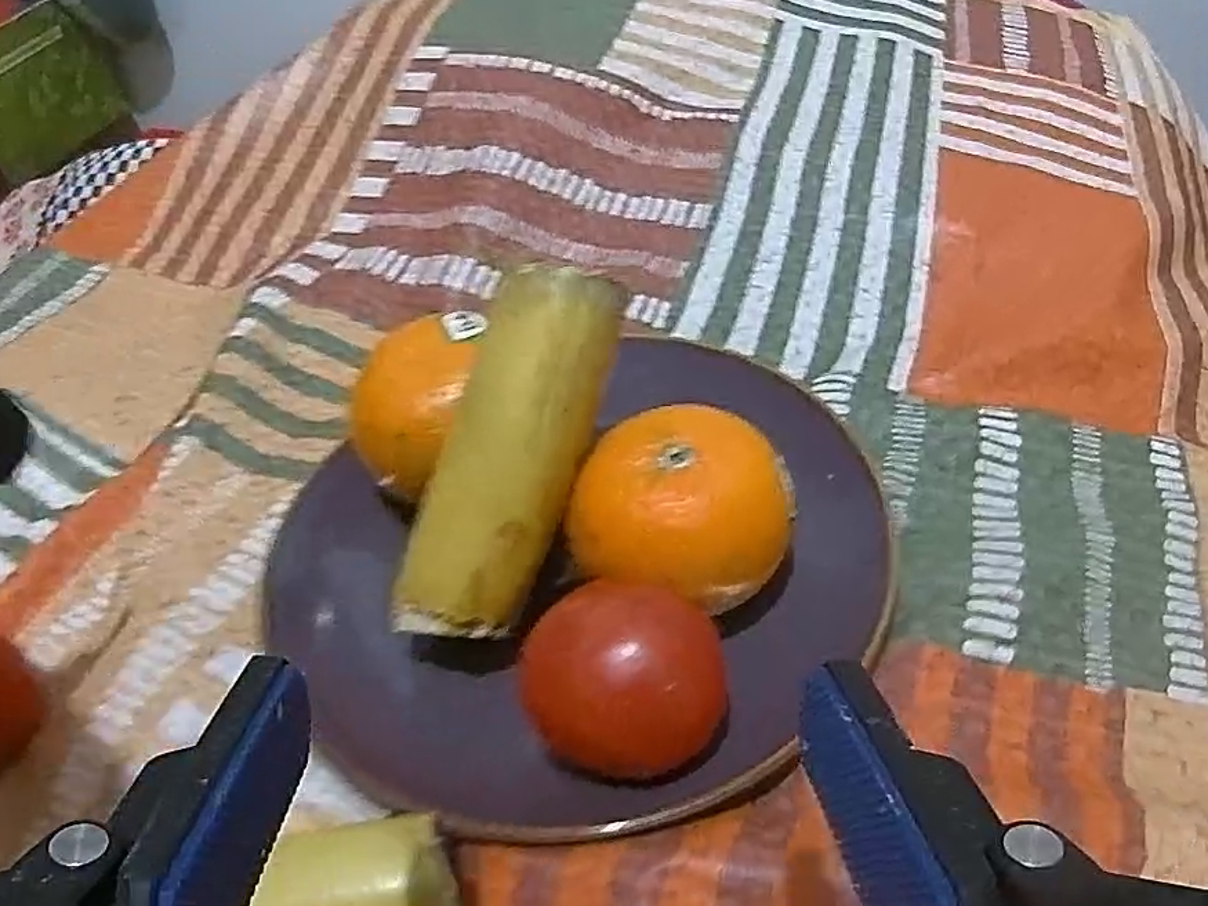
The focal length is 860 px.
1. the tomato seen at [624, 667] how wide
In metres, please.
0.049
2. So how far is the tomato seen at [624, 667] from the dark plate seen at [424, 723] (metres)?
0.071
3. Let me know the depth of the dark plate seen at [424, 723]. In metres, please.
0.227
